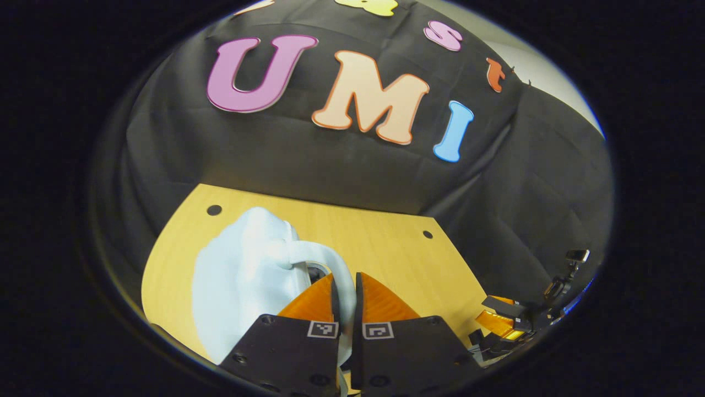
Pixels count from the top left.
[request] depth of the spot at pixel (430, 218)
Report lengths in centimetres.
[reply] 86.7
[request] Between the spot at pixel (473, 295) and the spot at pixel (430, 218), what's the distance in centimetres?
[reply] 51.2
[request] What's the camera's distance to the spot at pixel (473, 295) in centimetres?
[reply] 46.1
[request] From where this photo was taken, how far away is the spot at pixel (454, 308) in centimetres?
[reply] 40.3
[request] The spot at pixel (468, 103) is how far from the camera in centimetres?
[reply] 45.9
